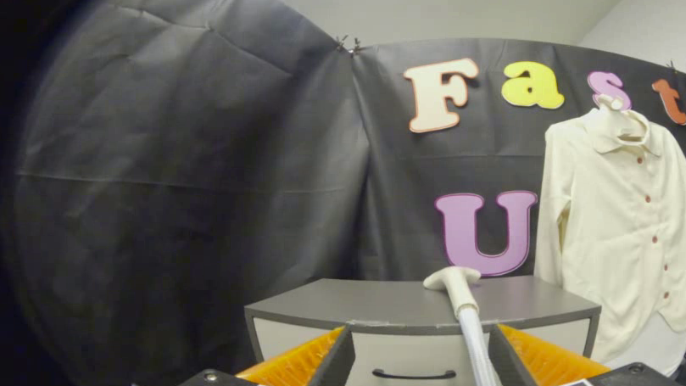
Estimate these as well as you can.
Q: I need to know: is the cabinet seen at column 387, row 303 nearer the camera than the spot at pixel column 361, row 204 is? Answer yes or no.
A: yes
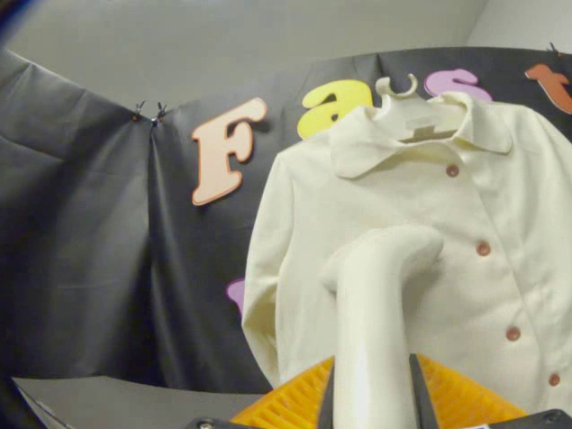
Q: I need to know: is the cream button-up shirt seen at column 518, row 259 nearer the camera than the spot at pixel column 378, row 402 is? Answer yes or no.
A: no
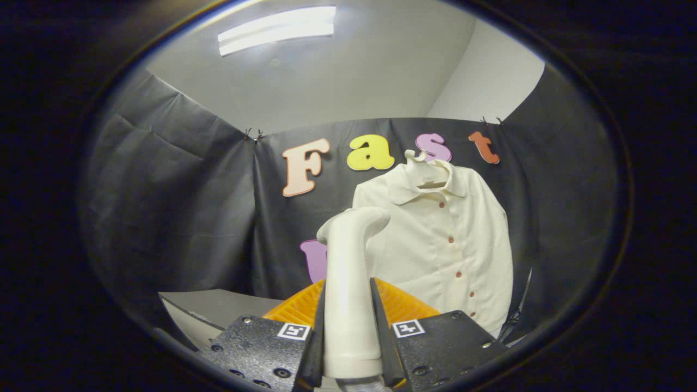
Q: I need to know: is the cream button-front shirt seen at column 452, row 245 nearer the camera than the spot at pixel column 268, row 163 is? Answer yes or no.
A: yes
